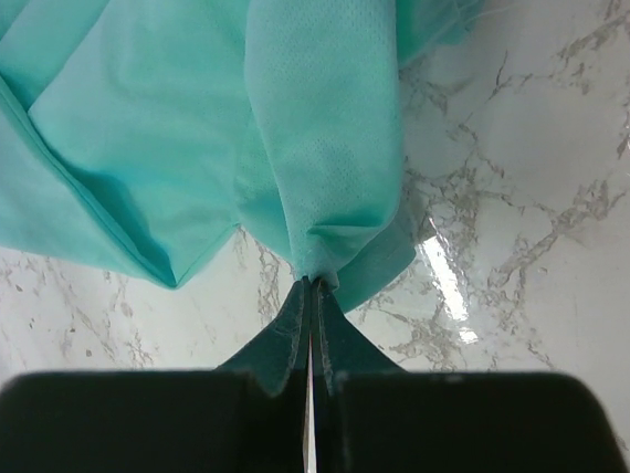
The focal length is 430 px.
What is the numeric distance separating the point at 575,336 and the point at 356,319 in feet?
0.320

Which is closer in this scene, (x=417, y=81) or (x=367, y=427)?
(x=367, y=427)

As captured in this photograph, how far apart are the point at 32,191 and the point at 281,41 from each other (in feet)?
0.786

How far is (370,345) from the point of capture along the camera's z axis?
0.091 m

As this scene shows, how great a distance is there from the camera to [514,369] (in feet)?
0.616

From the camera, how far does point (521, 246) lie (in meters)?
0.170

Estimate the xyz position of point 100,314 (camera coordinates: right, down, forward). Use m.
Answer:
(-0.175, 0.063, 0.352)

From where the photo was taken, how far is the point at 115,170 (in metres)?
0.251

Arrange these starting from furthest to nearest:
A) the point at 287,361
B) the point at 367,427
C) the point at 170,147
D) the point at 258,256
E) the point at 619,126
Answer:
the point at 258,256 → the point at 170,147 → the point at 619,126 → the point at 287,361 → the point at 367,427

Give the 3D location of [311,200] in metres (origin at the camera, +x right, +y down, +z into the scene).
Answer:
(-0.001, -0.013, 0.157)

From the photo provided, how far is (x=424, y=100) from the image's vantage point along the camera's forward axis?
0.170m

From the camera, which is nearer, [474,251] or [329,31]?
[329,31]

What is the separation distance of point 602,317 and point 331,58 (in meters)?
0.140

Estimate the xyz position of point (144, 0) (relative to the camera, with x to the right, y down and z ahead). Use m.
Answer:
(-0.075, -0.104, 0.187)

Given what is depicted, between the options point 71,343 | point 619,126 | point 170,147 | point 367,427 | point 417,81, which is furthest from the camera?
point 71,343

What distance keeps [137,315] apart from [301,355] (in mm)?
274

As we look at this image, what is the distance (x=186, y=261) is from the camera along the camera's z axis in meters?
0.265

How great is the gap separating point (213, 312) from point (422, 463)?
261 mm

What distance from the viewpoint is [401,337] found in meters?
0.212

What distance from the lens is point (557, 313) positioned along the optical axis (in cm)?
17.1

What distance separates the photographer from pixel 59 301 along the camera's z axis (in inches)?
15.03

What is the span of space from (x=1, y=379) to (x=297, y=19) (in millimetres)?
583
